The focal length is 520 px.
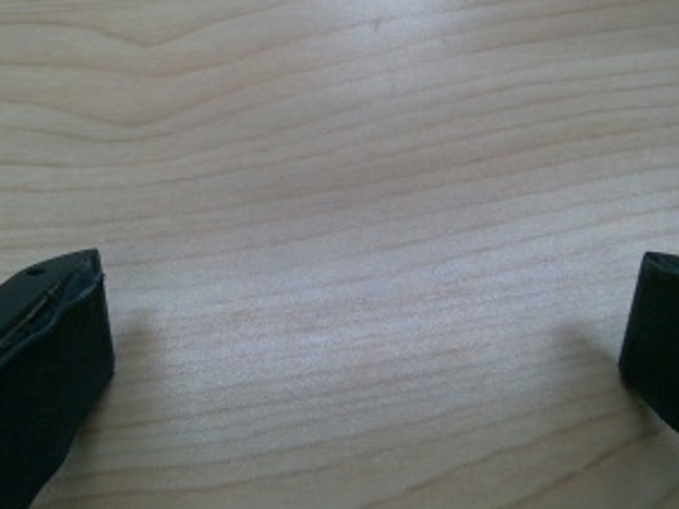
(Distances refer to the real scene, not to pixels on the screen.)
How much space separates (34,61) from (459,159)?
0.107 meters

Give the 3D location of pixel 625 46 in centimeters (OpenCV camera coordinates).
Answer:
(7.2, -5.3, 13.6)

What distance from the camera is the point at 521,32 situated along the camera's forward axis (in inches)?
5.39

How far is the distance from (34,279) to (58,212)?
1.68 inches

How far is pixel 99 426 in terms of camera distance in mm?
91

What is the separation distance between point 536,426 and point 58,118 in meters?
0.122

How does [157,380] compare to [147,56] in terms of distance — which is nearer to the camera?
[157,380]

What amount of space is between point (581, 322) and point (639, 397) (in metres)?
0.016

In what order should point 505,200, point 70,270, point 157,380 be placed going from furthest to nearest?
point 505,200
point 157,380
point 70,270

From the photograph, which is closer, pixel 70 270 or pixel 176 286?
pixel 70 270

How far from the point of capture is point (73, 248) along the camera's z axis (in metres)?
0.106

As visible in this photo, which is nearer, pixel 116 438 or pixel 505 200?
pixel 116 438

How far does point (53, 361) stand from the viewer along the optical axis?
0.067 m

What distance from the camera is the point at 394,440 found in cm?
9.2

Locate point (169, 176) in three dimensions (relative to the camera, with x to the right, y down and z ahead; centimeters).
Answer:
(-3.8, -1.7, 11.4)

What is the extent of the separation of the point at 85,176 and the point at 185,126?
0.025 metres

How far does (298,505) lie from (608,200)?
0.090 m

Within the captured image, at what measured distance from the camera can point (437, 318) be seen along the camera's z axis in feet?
0.337

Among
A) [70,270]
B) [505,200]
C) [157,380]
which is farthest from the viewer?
[505,200]

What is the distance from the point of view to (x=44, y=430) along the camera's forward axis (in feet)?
0.219

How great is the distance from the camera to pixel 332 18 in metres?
0.137

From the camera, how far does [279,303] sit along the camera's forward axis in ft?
0.336

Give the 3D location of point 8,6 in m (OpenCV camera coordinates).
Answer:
(-0.089, -0.066, 0.135)
